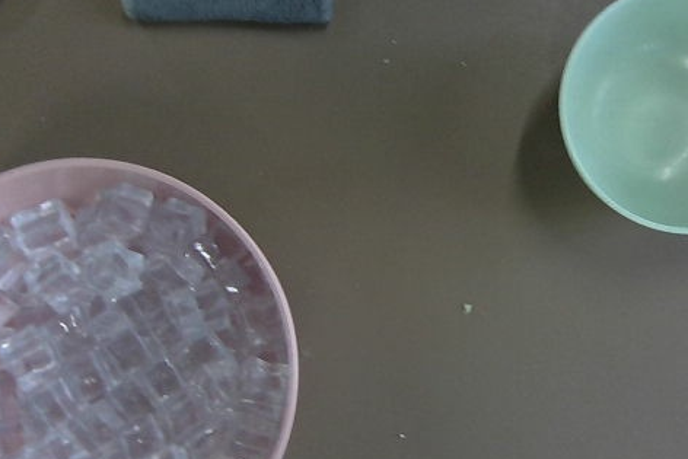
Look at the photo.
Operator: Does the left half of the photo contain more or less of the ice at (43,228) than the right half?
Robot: More
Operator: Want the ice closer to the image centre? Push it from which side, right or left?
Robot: Left
